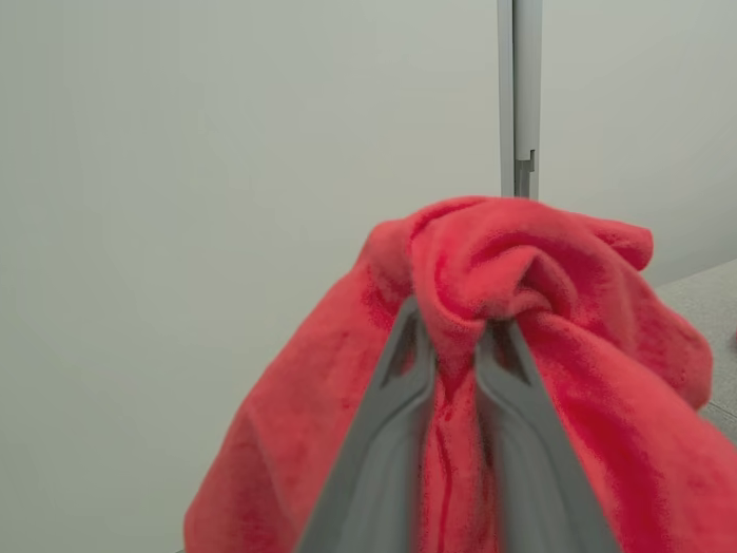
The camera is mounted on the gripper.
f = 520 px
Operator: How far into the scene is the spot at (x=716, y=24), counting from the camera in metres?
Robot: around 0.823 m
Operator: In the actual world, the spot at (x=697, y=189) is how far from the spot at (x=721, y=338) in metres?
Robot: around 0.618 m
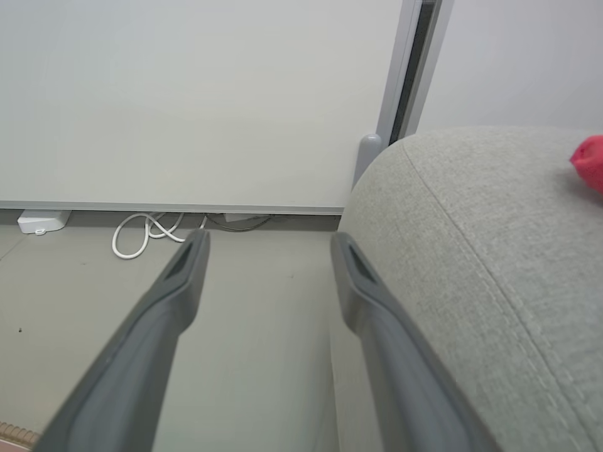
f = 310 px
Operator: How far into the scene is the pale partition panel at (x=124, y=94), counting from the camera in metres?
Robot: around 0.496 m
Operator: In the actual world, the light-grey seat at (x=502, y=263) is how far from the spot at (x=208, y=194) in metres?
Robot: around 0.559 m
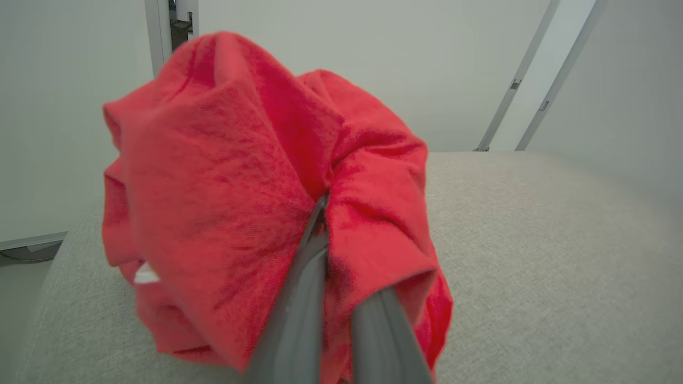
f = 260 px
Operator: How far into the scene is the spot at (x=613, y=76), counting from the camera in metres?
Robot: around 0.709 m
Operator: In the actual world, the spot at (x=506, y=146) is how far from the spot at (x=563, y=187) in metres?
Robot: around 0.703 m
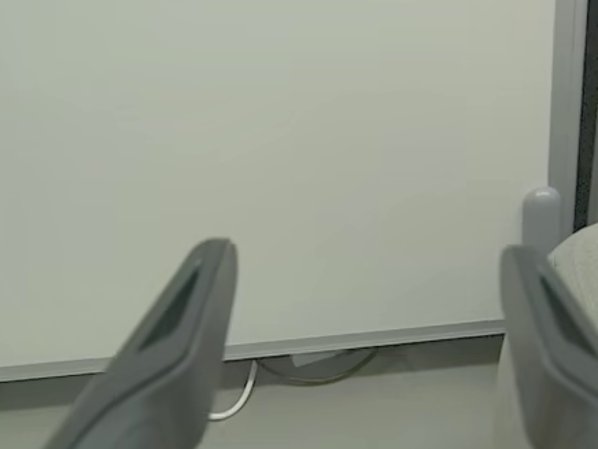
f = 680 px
Operator: How far into the scene is the pale partition panel at (x=50, y=41), counting from the camera in metres?
Robot: around 0.624 m
Operator: In the actual world, the pale partition panel at (x=50, y=41) is how far from the spot at (x=535, y=32) in metres?
Robot: around 0.437 m
